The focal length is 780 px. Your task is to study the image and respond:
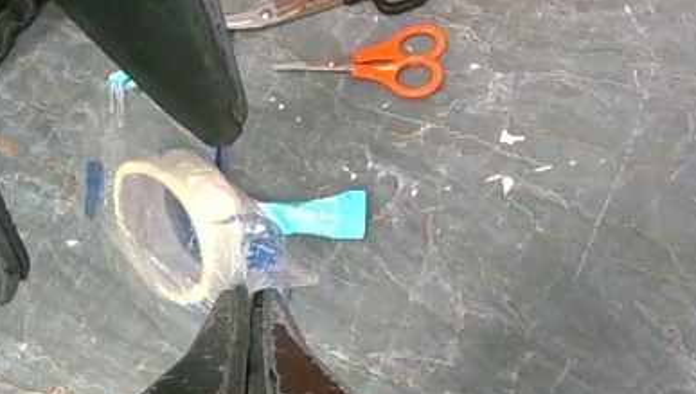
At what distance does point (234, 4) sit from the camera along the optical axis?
457 mm

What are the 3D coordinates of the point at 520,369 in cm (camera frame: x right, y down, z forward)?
(6.9, 7.1, 32.6)

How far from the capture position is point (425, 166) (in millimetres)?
381

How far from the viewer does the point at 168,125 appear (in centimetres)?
42.0

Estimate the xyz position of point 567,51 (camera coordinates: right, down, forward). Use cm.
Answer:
(10.6, -7.1, 39.7)

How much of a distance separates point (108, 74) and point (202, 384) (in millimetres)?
388

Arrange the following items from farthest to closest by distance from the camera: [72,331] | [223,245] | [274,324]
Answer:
[72,331]
[223,245]
[274,324]

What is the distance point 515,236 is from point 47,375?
230 mm

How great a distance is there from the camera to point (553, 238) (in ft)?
1.153

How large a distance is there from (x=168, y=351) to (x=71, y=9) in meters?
0.219

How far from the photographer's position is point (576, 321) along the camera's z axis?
0.332 m

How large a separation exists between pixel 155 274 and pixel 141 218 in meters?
0.013

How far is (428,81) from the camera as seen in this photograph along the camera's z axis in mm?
402

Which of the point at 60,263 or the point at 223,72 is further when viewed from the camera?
the point at 60,263

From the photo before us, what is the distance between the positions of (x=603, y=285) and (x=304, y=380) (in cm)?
26.6

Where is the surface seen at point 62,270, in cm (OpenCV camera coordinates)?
(-14.9, 3.8, 39.0)

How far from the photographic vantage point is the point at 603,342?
0.326 m

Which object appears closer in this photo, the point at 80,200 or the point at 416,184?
the point at 416,184

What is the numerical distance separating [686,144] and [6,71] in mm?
382

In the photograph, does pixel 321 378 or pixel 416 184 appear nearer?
pixel 321 378

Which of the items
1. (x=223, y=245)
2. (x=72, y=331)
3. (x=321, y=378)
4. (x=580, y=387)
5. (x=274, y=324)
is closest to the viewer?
(x=321, y=378)

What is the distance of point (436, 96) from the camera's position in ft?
1.307

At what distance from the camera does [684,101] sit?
1.223ft
